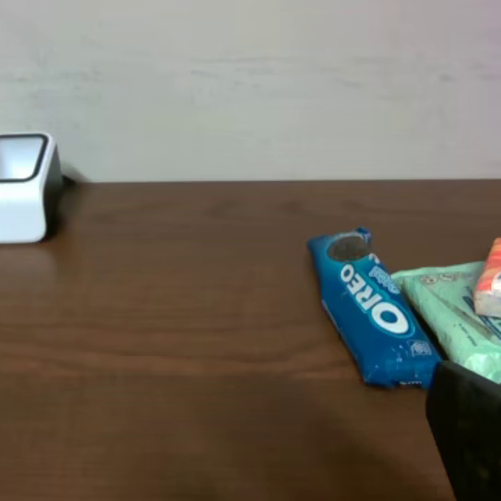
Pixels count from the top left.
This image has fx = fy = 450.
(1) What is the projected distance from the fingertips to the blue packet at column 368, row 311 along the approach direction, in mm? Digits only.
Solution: 212
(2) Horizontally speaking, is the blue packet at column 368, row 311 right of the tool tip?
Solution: Yes.
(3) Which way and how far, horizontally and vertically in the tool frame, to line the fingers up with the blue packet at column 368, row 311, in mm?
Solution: 132 right / 108 down
